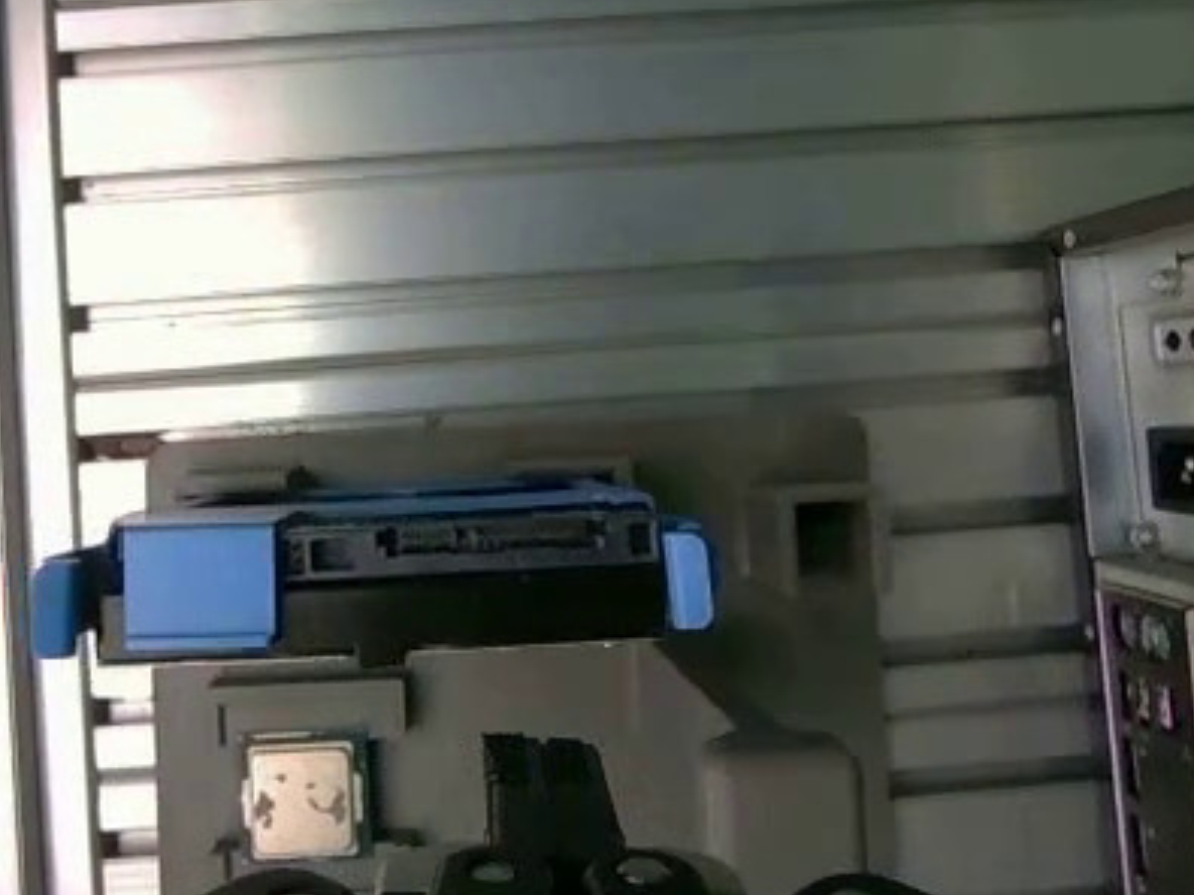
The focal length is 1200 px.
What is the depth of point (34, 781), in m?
0.362
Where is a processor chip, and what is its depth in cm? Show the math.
Position in the image: (303, 799)
Edge pixels: (243, 799), (364, 799)
Apparent size = 364 - 243 = 121 px
Real size ≈ 3.4 cm
Depth = focal length * real size / apparent size = 1200 * 3.4 / 121 = 33.7 cm
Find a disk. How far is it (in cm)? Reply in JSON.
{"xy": [385, 569], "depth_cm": 21.0}
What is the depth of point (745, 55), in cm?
37.3
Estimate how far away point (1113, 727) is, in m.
0.347
